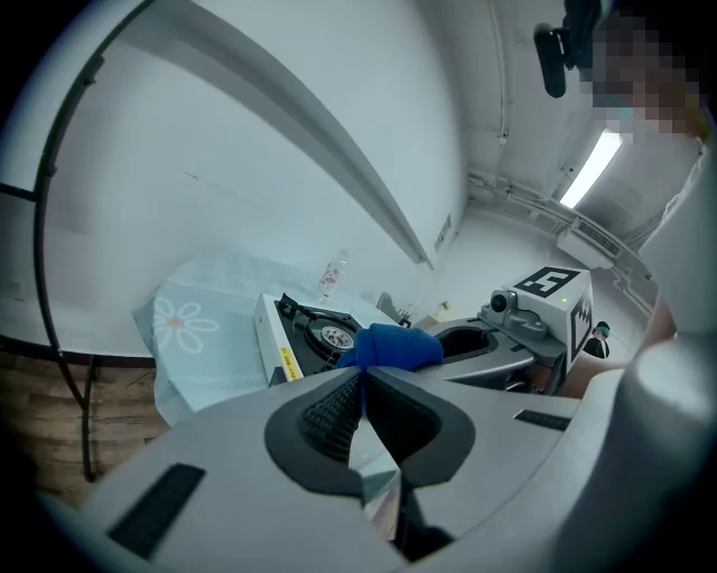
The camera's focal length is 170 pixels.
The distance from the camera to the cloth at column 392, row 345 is 0.110 m.
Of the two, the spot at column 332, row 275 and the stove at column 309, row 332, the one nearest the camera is the stove at column 309, row 332.
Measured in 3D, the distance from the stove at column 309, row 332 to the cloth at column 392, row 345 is 0.193 m.
